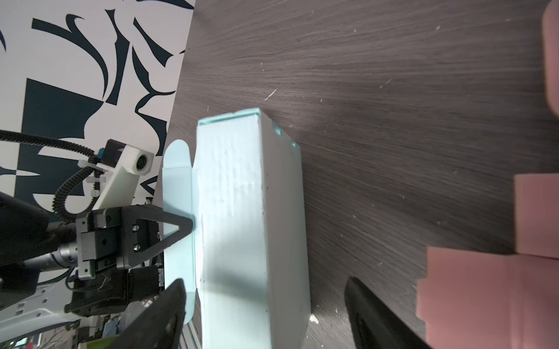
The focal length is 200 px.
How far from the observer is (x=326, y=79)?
19.9 cm

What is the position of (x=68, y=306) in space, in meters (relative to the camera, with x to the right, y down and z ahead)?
(-0.336, 0.207, 0.330)

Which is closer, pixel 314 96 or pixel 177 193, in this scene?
pixel 314 96

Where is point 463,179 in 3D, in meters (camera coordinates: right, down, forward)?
(0.120, 0.002, 0.119)

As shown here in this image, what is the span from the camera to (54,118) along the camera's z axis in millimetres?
491

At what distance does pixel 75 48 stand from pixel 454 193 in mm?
745

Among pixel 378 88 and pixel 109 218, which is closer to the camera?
pixel 378 88

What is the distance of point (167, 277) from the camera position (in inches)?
9.57

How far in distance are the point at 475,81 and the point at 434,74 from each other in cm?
2.3

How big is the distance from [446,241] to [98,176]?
0.357 metres

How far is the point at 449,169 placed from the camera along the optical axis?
124mm

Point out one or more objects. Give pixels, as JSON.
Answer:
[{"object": "box", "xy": [233, 211]}]

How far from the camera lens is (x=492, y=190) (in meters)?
0.110

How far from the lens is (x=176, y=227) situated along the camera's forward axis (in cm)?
23.9

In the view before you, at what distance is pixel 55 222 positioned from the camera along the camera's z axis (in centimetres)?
24.5

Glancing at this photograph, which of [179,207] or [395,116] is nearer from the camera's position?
[395,116]

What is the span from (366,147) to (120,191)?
282mm

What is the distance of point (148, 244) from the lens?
244 mm
